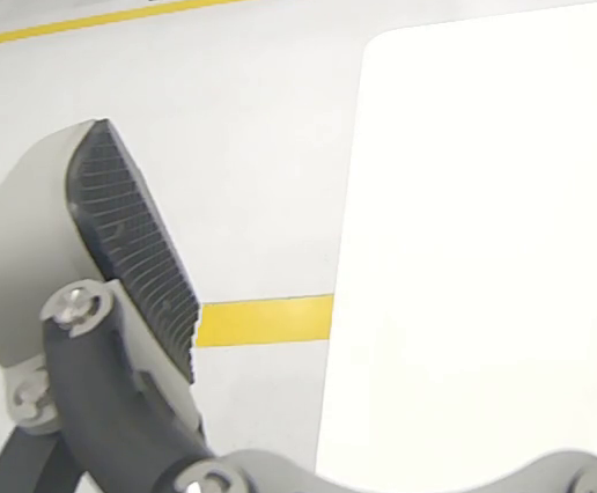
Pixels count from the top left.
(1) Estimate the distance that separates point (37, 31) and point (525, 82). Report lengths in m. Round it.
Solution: Roughly 2.74 m.
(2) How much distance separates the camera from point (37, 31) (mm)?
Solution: 2624 mm, roughly.
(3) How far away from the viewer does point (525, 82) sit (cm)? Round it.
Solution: Somewhere near 39 cm.
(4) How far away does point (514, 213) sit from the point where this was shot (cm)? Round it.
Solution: Point (514, 213) sits about 33 cm away.
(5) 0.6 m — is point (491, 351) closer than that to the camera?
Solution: Yep.
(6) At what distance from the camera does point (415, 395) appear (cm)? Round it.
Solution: Around 30 cm.
